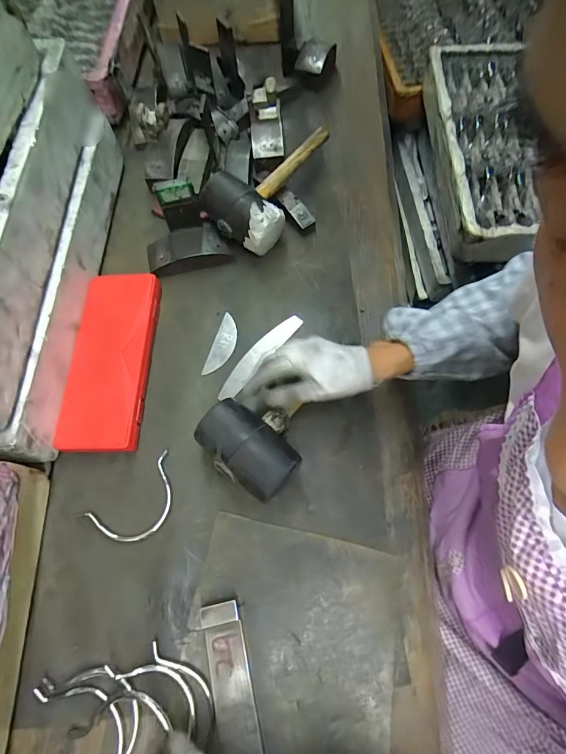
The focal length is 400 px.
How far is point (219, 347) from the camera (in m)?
0.551
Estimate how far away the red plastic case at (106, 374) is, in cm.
52.8
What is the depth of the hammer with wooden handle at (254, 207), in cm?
61.0
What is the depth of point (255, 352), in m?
0.536
